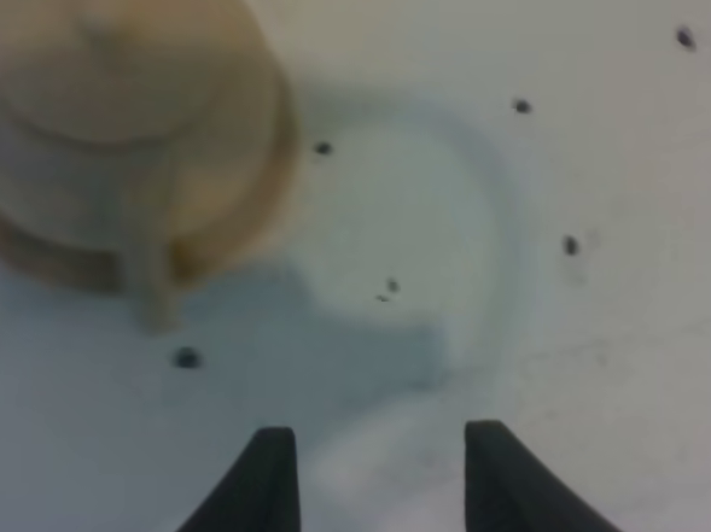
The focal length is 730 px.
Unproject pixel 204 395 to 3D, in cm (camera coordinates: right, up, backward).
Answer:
(-4.6, -4.0, -22.6)

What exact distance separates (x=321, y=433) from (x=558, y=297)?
0.094m

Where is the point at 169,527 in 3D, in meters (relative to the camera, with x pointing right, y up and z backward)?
(-0.054, -0.076, -0.216)

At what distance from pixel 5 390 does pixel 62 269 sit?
0.038m

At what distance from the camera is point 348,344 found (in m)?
0.237

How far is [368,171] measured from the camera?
252 millimetres

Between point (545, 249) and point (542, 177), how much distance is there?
1.07 inches

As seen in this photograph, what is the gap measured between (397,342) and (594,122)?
0.376 feet

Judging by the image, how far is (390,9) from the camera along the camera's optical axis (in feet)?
0.899

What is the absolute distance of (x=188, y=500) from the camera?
219 mm

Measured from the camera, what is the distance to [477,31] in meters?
0.279

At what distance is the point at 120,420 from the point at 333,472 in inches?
2.59

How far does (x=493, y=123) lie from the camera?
0.269 meters

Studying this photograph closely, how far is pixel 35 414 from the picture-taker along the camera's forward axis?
217 millimetres

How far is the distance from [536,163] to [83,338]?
0.543 feet

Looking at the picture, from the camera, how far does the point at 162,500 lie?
0.217 m

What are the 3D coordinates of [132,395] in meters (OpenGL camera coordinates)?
(-0.067, -0.039, -0.222)

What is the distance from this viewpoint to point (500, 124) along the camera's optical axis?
26.9 cm
